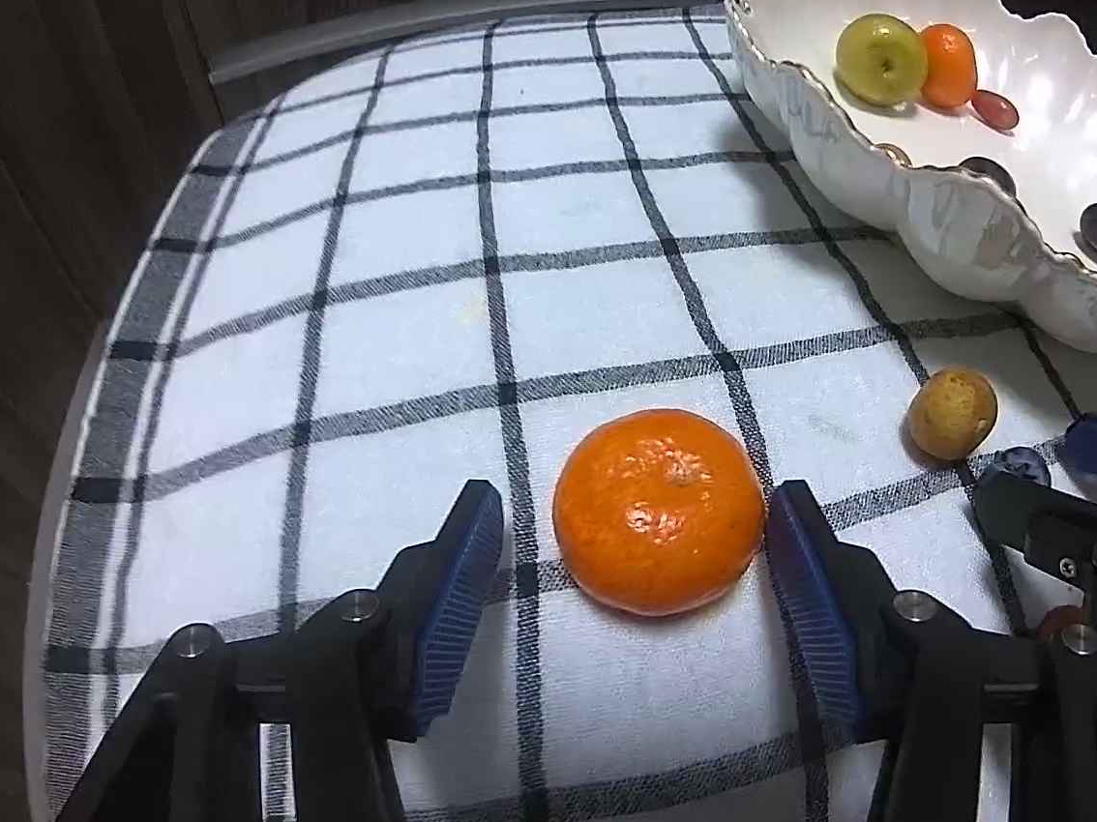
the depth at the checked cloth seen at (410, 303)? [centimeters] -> about 17.8 centimeters
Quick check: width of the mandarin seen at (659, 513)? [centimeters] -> about 4.2 centimeters
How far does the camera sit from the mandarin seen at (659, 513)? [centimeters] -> about 10.6 centimeters
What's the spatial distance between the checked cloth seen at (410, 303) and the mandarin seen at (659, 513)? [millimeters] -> about 113 millimeters
